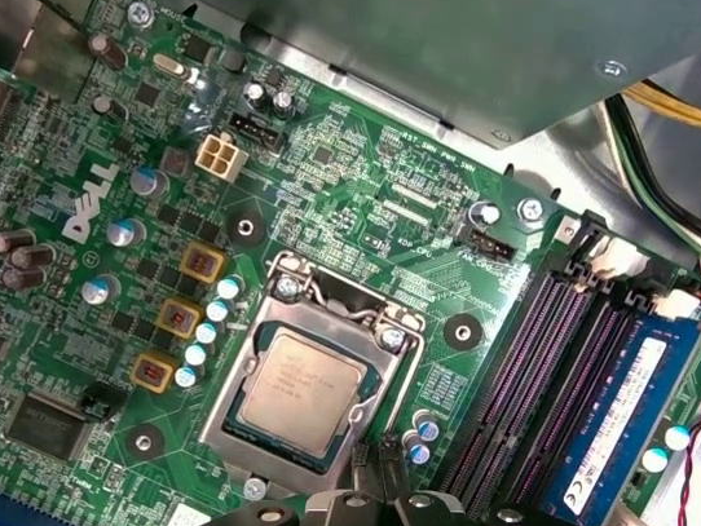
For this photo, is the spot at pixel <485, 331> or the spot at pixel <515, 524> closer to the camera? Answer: The spot at pixel <515, 524>.
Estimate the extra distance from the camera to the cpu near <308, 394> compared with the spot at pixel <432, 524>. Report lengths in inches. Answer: About 2.3 inches.
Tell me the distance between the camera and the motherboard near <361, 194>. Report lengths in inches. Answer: About 6.3 inches.
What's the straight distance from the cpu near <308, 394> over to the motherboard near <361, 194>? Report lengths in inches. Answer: About 2.5 inches.
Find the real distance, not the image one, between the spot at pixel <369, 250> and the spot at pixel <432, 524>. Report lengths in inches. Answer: About 3.3 inches.
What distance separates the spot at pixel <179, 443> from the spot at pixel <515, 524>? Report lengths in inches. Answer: About 4.2 inches.
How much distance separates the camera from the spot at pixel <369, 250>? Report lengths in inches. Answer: About 6.3 inches.
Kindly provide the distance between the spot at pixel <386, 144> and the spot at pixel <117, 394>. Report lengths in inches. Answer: About 4.5 inches.
